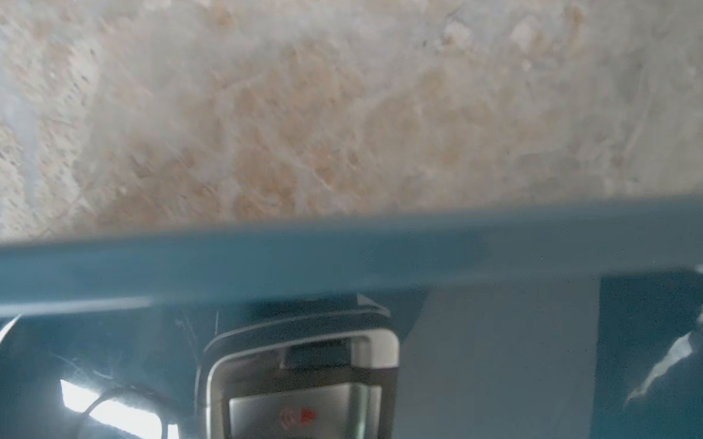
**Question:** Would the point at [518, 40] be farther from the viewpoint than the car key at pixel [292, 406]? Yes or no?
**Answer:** Yes.

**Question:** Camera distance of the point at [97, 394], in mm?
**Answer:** 95 mm.

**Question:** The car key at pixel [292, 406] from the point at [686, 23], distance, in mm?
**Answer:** 129 mm.

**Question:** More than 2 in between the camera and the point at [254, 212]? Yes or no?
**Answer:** Yes.

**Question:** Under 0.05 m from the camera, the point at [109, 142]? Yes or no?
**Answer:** No.

